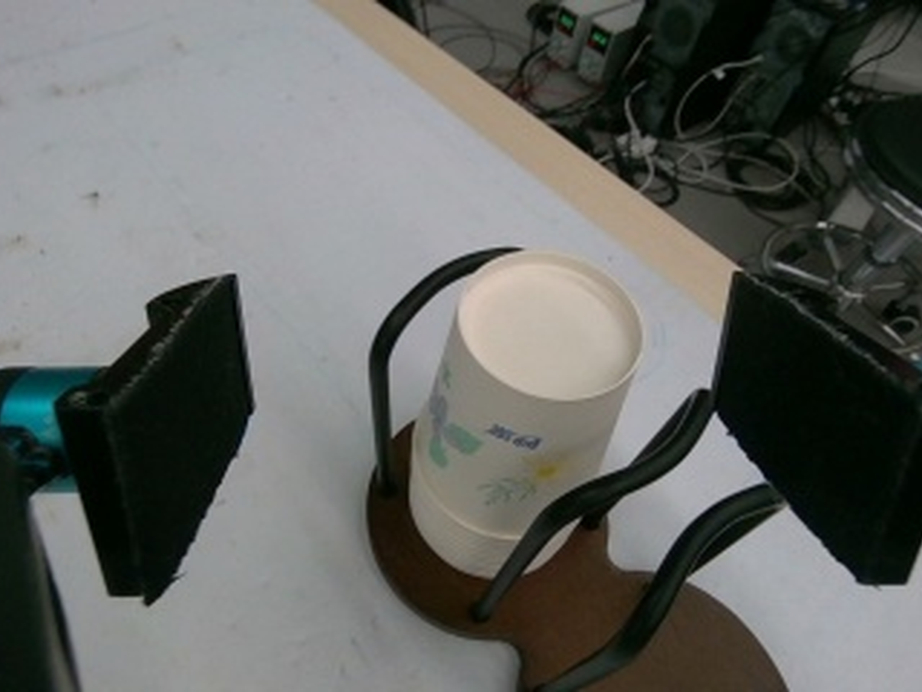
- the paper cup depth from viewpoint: 0.172 m
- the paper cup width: 0.053 m
